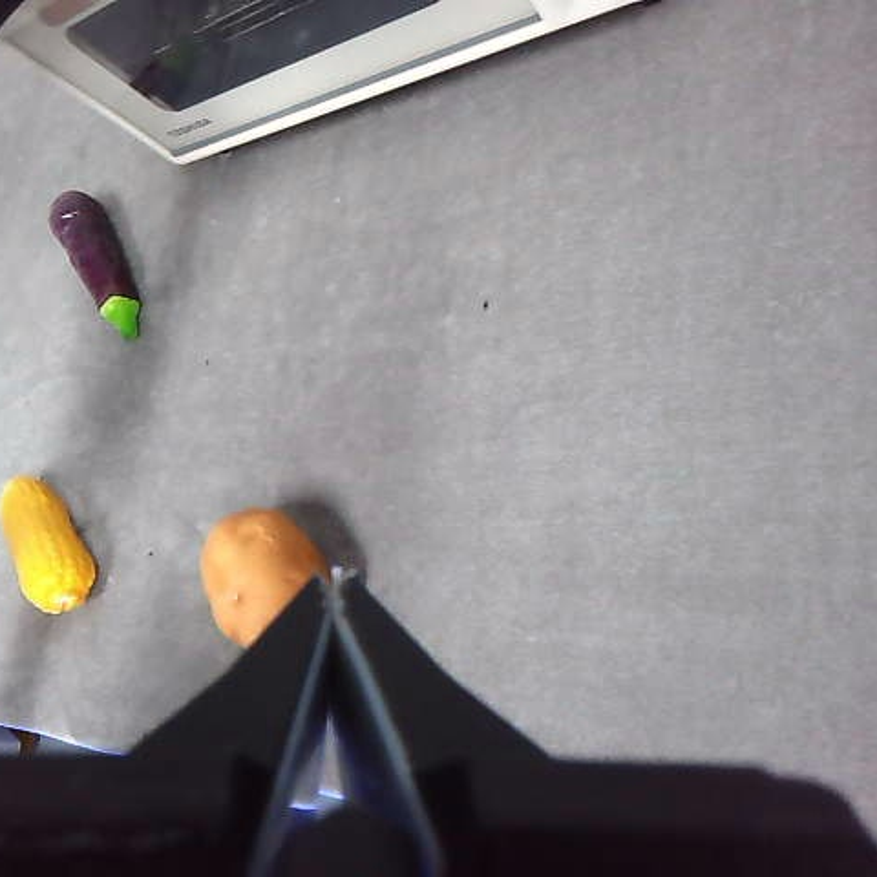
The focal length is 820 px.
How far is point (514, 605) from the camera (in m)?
0.388
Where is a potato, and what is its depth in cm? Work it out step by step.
Position in the image: (247, 570)
Endpoints: (209, 606), (297, 526)
Size in pixels = √((297 - 209)² + (606 - 526)²) = 119 px
True size ≈ 6.3 cm
Distance = focal length · true size / size in pixels = 820 · 6.3 / 119 = 43.4 cm
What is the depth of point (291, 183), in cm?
57.3
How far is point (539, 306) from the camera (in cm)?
42.5
